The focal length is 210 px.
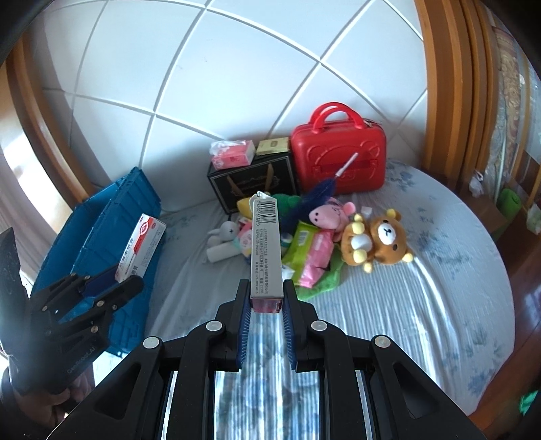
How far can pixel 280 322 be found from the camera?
1.450ft

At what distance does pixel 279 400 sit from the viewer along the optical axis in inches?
12.69

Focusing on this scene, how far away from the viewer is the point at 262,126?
0.67 metres

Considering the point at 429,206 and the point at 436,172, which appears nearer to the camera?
the point at 429,206

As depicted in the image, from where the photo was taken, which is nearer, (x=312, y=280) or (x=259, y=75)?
(x=312, y=280)

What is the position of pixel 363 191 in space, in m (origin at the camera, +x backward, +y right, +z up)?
(-0.662, 0.337, 0.140)

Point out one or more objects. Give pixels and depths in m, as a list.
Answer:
- pink tissue pack (233, 154): 0.581 m
- pink pig plush (326, 213): 0.472 m
- blue duster (314, 194): 0.534 m
- long grey carton (266, 246): 0.120 m
- red suitcase (338, 159): 0.563 m
- black gift bag (254, 183): 0.670 m

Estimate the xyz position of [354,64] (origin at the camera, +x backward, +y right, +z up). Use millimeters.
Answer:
(-497, 303, 574)

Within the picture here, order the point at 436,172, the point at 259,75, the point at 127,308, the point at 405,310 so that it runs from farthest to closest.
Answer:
the point at 436,172, the point at 259,75, the point at 127,308, the point at 405,310

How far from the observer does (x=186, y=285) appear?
0.58 m

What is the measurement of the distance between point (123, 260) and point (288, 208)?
462 millimetres

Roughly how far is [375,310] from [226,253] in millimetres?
433

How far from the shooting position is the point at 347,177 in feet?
1.98

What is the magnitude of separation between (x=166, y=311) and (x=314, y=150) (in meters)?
0.64

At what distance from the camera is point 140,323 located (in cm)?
46.8

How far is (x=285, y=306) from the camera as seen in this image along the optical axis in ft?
0.32

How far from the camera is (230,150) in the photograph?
591mm

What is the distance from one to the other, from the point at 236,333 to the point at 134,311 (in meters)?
0.52
